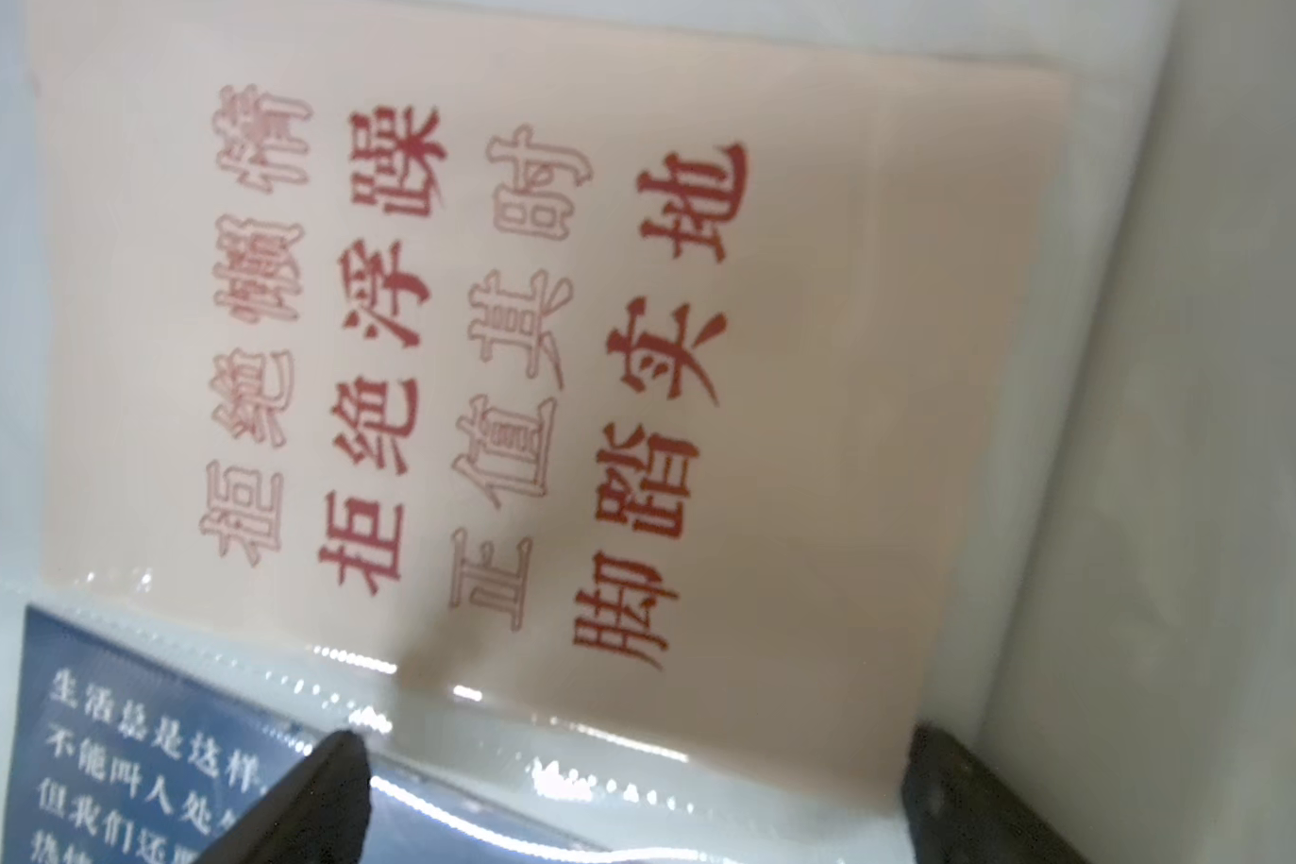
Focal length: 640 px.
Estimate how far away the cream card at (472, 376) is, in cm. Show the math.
Physical size ≈ 13.5 cm
Opposite edges: (53, 330), (988, 434)
Size in the image = sqrt((988 - 53)^2 + (434 - 330)^2) = 941 px
Depth = focal length * physical size / size in the image = 640 * 13.5 / 941 = 9.2 cm
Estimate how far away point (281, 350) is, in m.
0.09
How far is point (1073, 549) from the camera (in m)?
0.08
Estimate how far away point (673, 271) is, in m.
0.08
